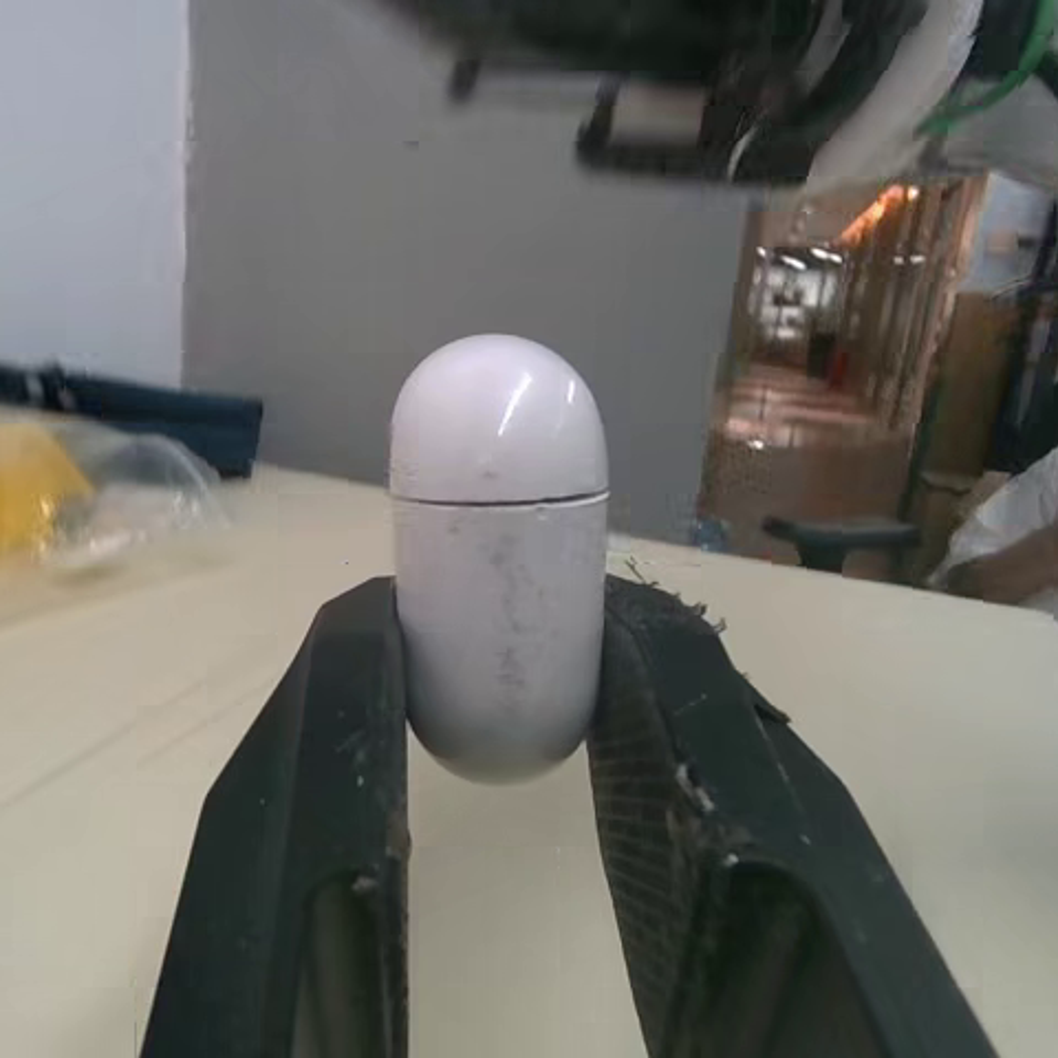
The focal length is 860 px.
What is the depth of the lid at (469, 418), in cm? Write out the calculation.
True size ≈ 2.0 cm
Edges: (393, 418), (600, 418)
Apparent size = 600 − 393 = 207 px
Depth = focal length × true size ÷ apparent size = 860 × 2.0 ÷ 207 = 8.3 cm
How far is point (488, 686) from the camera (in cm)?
7.8
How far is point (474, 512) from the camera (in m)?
0.08
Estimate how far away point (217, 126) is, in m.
0.84
